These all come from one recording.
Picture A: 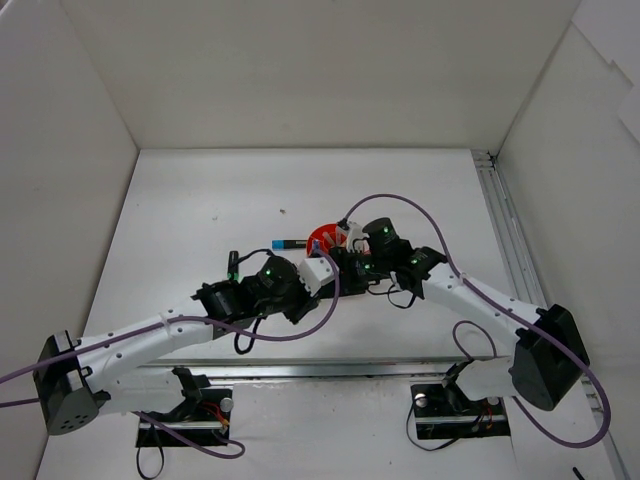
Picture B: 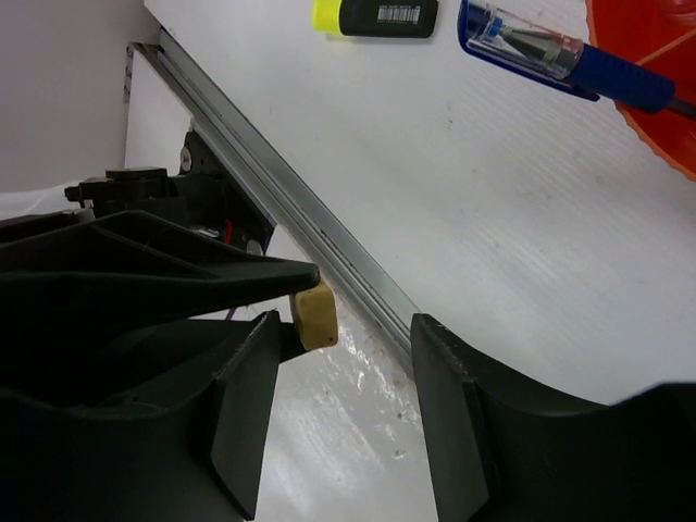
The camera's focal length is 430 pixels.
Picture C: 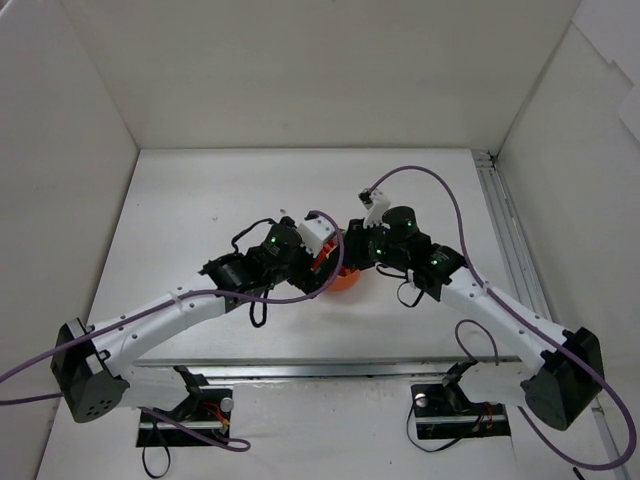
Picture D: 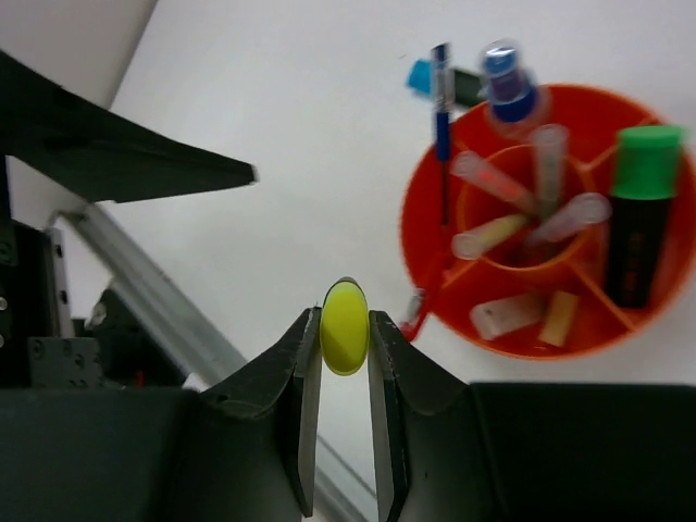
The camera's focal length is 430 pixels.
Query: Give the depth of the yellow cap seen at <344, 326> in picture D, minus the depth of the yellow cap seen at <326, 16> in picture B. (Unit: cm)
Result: -18.1cm
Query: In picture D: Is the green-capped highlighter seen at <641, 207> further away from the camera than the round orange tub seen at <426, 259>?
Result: no
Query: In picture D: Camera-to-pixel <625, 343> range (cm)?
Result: ~27.2cm
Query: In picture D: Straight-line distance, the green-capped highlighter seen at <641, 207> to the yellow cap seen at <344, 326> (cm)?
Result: ~17.3cm
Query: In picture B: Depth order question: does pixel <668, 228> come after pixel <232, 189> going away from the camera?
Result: no
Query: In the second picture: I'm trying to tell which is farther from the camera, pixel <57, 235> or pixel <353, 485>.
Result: pixel <353, 485>
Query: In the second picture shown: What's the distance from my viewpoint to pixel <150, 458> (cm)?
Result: ~5.4cm
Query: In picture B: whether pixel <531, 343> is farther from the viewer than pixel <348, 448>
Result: no
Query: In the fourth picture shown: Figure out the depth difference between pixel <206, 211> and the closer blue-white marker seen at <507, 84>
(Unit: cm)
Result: ~30.9cm
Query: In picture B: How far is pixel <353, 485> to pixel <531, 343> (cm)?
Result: ~25.3cm
